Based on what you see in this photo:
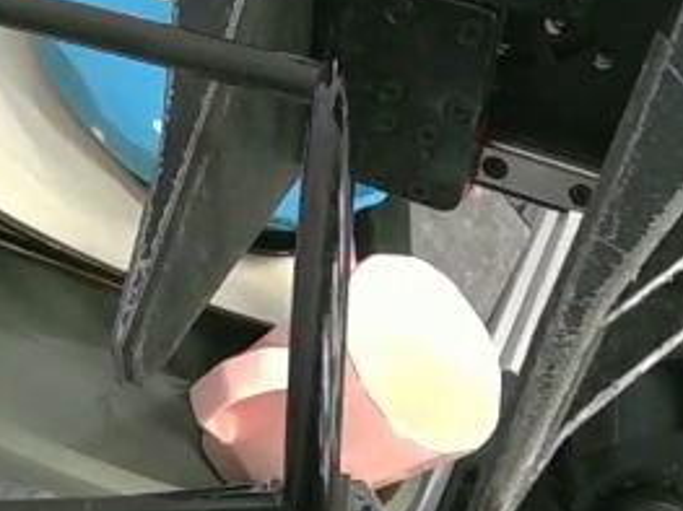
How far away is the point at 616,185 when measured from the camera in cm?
16.0

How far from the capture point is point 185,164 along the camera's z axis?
17.9 centimetres

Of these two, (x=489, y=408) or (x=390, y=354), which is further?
(x=489, y=408)

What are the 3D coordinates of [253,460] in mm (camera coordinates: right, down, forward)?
(-36, 83, 404)

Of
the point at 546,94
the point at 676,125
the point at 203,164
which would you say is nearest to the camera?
the point at 676,125

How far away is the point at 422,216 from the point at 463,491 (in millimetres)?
185

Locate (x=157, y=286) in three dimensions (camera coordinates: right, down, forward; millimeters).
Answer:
(-32, 6, 178)

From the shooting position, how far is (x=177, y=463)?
42.2 centimetres

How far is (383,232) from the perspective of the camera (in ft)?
1.689

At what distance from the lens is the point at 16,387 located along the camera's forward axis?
15.24 inches

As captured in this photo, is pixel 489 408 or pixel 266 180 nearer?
pixel 266 180

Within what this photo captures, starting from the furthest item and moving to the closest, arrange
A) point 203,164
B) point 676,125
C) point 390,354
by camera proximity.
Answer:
point 390,354 → point 203,164 → point 676,125

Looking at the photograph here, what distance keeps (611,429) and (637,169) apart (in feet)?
1.025

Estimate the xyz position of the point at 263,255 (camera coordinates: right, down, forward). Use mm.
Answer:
(-35, 1, 463)

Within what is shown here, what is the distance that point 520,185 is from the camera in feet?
0.749

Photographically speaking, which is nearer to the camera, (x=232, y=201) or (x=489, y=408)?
(x=232, y=201)

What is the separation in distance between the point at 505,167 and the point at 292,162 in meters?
0.046

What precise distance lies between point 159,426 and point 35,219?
102mm

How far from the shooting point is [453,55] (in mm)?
205

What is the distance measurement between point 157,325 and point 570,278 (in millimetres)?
73

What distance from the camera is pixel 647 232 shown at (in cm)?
15.9

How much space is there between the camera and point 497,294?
25.76 inches

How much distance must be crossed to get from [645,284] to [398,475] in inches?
9.12
